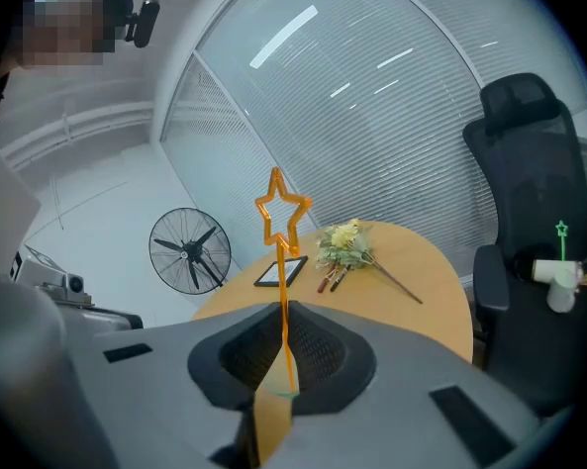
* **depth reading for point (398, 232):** 38.7 centimetres
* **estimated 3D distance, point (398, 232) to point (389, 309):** 25.0 centimetres
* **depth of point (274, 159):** 80.1 centimetres
